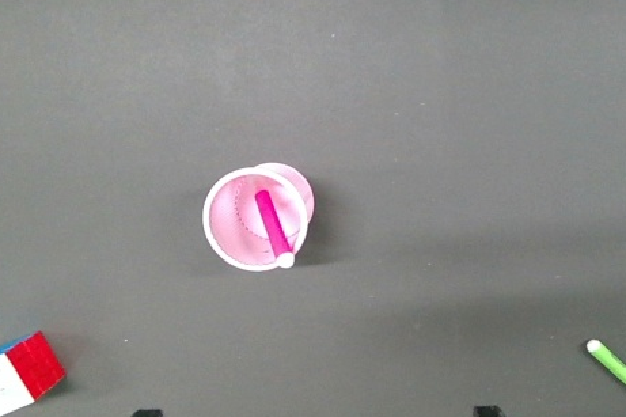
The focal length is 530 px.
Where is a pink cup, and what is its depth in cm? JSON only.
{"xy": [234, 224], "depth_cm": 51.7}
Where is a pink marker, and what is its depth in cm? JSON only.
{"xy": [283, 250], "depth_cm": 44.7}
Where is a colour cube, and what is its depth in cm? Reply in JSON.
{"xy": [14, 374], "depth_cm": 53.5}
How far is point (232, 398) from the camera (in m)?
0.60
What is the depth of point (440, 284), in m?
0.56
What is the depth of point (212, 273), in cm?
56.7
